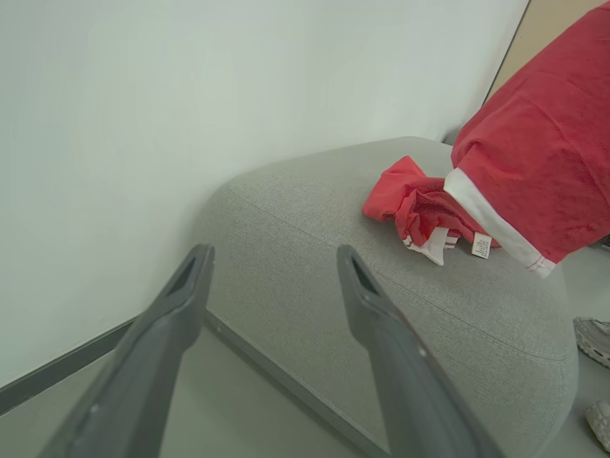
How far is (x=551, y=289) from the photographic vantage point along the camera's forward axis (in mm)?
418

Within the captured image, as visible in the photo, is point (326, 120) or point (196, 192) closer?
point (196, 192)

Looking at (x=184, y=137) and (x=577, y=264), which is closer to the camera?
(x=184, y=137)

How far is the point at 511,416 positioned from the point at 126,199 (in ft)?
1.78

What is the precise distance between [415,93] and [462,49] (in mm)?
393

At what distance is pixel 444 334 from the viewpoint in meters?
0.34

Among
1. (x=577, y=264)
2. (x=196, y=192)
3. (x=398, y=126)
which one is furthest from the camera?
(x=577, y=264)

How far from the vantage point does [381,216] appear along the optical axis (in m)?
0.39

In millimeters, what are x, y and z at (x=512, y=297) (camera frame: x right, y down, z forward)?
(240, 80, 375)

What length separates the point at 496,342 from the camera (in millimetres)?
336

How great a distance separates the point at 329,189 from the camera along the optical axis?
492 mm

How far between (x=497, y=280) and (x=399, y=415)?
37.8 centimetres

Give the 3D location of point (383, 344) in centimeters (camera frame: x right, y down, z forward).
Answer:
(2.2, 3.2, 8.7)

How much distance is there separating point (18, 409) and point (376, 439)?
1.702ft

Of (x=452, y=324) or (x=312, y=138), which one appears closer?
(x=452, y=324)

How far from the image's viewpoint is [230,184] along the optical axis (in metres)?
0.50

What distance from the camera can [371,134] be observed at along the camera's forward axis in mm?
1000

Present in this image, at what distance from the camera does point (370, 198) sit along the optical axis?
428 mm

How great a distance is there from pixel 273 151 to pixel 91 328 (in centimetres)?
48.1

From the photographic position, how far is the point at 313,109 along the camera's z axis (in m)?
0.70

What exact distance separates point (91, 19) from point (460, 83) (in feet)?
5.31

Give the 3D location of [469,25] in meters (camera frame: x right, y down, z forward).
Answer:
(0.623, -0.773, 1.239)

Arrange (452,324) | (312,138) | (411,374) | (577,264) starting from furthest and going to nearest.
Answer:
(577,264) > (312,138) > (452,324) > (411,374)
